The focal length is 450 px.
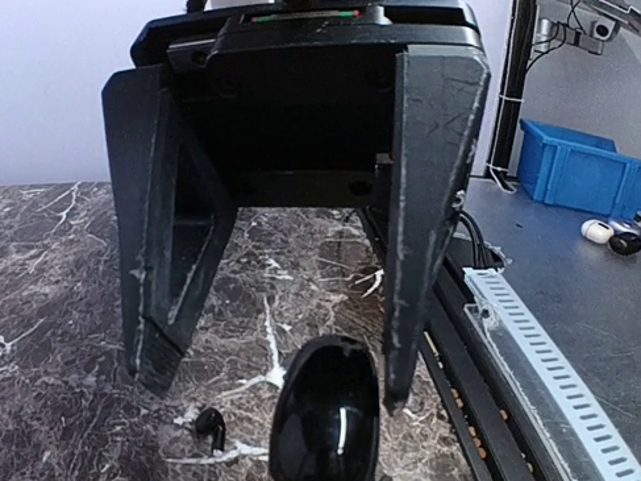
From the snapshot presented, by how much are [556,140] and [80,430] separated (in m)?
0.714

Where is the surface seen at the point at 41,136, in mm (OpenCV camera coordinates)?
(-474, -186, 659)

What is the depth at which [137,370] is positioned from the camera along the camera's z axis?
92 mm

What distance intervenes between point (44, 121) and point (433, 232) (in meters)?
0.770

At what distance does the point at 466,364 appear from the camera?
327 millimetres

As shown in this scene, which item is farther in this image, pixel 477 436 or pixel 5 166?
pixel 5 166

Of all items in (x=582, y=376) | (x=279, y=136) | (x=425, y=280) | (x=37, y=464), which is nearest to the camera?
(x=425, y=280)

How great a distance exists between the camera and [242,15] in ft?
0.392

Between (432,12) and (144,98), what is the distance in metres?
0.081

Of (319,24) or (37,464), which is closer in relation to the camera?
(319,24)

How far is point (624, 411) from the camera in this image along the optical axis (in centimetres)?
27.5

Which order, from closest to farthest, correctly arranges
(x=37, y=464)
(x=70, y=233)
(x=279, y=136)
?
(x=279, y=136) < (x=37, y=464) < (x=70, y=233)

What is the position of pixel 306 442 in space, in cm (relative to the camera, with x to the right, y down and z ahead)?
(-0.3, 3.8, 7.9)

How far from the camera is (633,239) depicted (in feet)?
1.768

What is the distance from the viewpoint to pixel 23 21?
0.570 metres

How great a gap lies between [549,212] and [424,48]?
0.651 metres

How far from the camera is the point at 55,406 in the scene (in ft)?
0.817

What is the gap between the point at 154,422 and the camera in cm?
25.2

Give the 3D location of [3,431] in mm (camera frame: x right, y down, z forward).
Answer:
(-203, 119, 220)

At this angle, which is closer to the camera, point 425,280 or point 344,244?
point 425,280

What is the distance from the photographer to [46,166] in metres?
0.683

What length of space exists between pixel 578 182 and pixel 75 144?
839 millimetres

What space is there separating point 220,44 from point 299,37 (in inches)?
0.85
